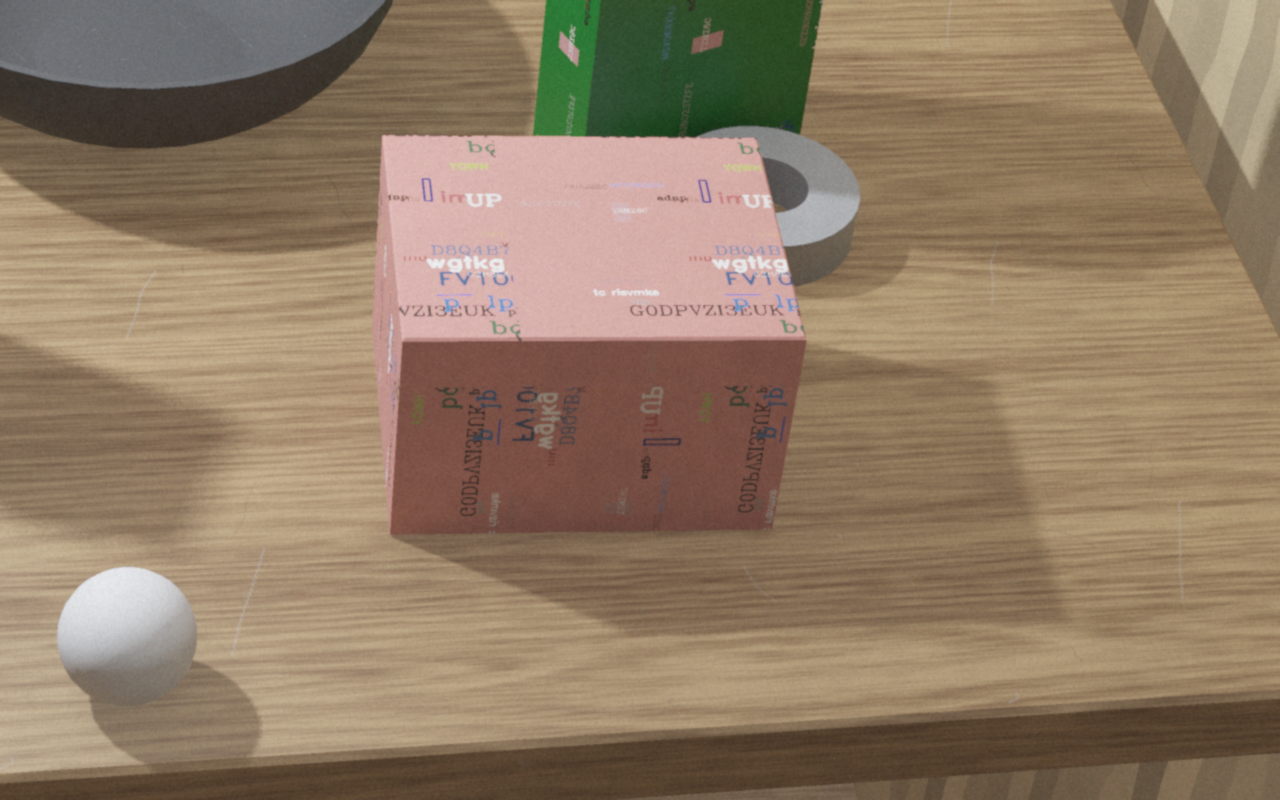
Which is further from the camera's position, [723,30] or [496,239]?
[723,30]

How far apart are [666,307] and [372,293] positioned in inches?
6.04

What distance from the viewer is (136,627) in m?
0.84

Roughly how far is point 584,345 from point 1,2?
0.34 metres

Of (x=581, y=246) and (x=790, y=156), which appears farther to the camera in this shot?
(x=790, y=156)

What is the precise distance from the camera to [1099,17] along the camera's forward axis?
1183 mm

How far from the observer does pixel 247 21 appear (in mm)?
1113

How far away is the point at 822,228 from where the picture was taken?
3.389ft

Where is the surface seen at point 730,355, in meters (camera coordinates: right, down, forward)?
(0.027, -0.013, 0.892)

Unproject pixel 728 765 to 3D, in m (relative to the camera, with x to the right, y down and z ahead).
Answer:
(0.027, 0.110, 0.891)

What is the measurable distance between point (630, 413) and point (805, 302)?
14.7 centimetres

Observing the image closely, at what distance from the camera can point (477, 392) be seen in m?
0.89

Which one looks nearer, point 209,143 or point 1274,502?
point 1274,502

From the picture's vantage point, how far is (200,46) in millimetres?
1100

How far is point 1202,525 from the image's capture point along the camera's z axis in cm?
96.8

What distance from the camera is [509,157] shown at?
942 millimetres

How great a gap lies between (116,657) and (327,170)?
10.75 inches
